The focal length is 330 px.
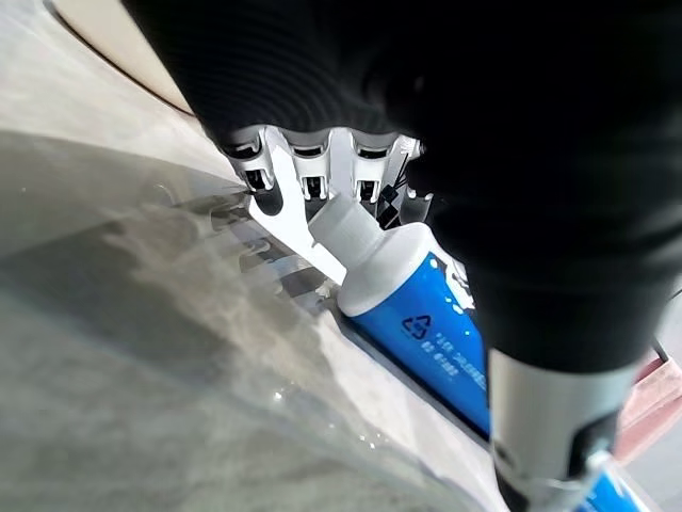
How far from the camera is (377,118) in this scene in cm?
8.2

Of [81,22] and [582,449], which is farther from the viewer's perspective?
[81,22]

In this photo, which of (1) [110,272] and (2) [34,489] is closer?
(2) [34,489]

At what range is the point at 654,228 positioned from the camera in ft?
0.156

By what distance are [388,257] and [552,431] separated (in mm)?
97

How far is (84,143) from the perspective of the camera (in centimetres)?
11.7

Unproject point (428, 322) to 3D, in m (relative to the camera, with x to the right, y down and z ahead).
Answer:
(0.038, 0.022, 0.157)

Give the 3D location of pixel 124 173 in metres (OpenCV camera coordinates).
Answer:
(-0.082, -0.038, 0.123)

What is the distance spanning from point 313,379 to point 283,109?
3.74 inches

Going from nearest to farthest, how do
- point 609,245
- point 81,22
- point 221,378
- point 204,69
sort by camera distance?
point 609,245
point 204,69
point 221,378
point 81,22

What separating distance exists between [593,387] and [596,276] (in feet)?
0.085

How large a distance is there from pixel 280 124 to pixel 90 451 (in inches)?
3.22

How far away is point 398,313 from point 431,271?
0.081ft

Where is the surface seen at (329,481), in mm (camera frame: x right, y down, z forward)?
(-5, 61, 99)

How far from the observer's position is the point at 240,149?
123 mm

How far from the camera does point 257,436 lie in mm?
92

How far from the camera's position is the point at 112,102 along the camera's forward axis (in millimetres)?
153

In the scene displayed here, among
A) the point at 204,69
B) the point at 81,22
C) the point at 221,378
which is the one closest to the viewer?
the point at 204,69

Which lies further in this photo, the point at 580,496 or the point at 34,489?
the point at 580,496

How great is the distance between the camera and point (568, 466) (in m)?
0.078

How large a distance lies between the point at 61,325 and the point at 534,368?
0.099m

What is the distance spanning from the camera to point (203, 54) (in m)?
0.065

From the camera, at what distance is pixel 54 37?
0.495ft
